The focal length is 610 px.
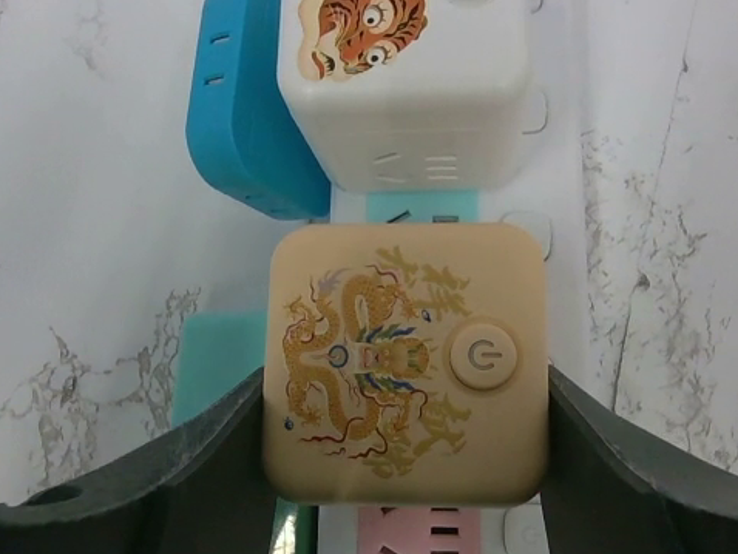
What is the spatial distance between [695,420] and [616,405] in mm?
26

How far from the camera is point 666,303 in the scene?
7.74 inches

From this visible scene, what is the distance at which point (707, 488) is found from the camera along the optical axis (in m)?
0.071

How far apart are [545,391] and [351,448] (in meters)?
0.039

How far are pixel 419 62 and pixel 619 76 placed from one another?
121 mm

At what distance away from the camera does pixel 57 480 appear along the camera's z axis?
215mm

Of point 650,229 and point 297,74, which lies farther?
point 650,229

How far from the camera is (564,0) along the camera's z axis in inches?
8.14

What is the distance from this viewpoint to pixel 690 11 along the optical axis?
0.217 m

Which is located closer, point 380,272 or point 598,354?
point 380,272

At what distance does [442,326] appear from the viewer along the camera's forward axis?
11.7 cm

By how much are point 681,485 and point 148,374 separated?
0.187 m

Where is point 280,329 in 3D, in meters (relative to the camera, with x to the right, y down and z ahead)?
(-0.018, 0.011, 0.123)

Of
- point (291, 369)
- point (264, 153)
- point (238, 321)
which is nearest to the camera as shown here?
point (291, 369)

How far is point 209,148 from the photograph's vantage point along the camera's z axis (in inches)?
6.53

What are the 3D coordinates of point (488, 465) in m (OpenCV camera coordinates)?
(0.022, 0.035, 0.110)

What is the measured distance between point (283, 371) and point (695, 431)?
0.469 feet

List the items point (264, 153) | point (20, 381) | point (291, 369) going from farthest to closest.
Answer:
point (20, 381) → point (264, 153) → point (291, 369)

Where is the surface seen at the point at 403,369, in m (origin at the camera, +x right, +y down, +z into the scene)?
(0.007, 0.018, 0.116)

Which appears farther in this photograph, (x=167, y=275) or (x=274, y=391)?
(x=167, y=275)

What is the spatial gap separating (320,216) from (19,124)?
137 millimetres

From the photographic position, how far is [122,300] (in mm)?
226

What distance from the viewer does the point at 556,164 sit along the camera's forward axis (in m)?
0.182
